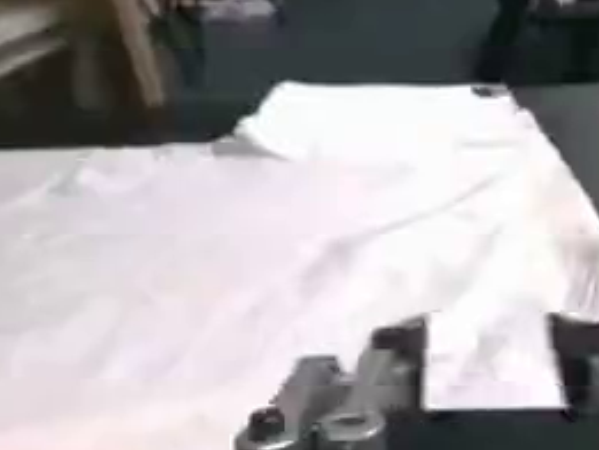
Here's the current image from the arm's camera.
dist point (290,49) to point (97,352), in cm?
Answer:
378.5 cm
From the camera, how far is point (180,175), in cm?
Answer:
50.8 cm
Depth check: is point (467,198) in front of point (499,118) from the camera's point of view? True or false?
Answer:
true
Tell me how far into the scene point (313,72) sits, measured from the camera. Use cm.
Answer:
357.9 cm
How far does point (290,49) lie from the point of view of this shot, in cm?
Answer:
399.9 cm
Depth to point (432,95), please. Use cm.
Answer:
55.8 cm
